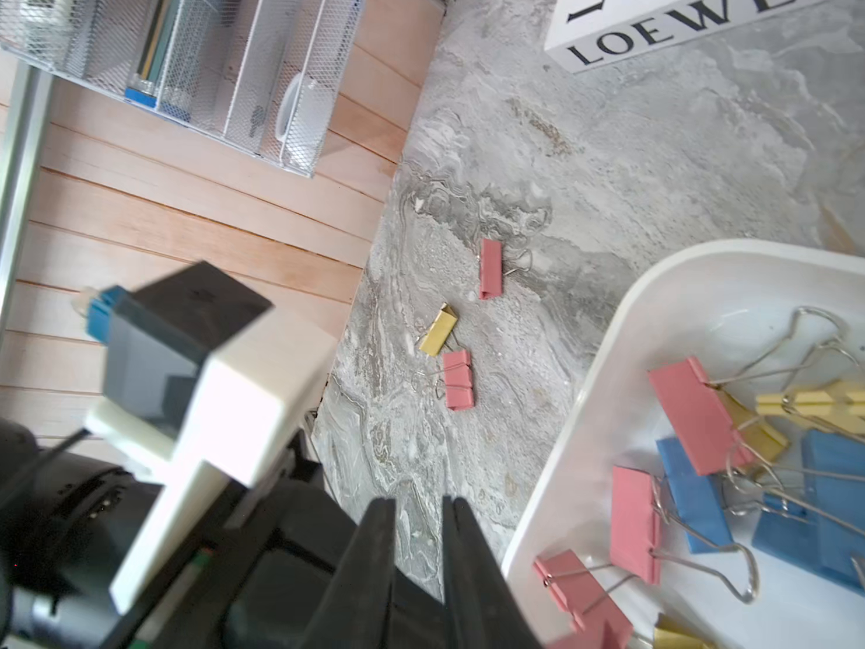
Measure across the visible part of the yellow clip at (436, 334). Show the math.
Actual span ≈ 5.4 cm
Edge pixels: (426, 353), (452, 309)
Apparent span = √((452 − 426)² + (353 − 309)²) = 51 px
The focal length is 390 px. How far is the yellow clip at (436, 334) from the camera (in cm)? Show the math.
Depth = focal length × actual span ÷ apparent span = 390 × 5.4 ÷ 51 = 41.3 cm
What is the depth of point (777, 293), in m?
0.20
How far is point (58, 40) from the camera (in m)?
0.40
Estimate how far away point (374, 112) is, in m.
0.63
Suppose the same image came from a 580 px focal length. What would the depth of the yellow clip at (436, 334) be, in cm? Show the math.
Depth = focal length × actual span ÷ apparent span = 580 × 5.4 ÷ 51 = 61.4 cm
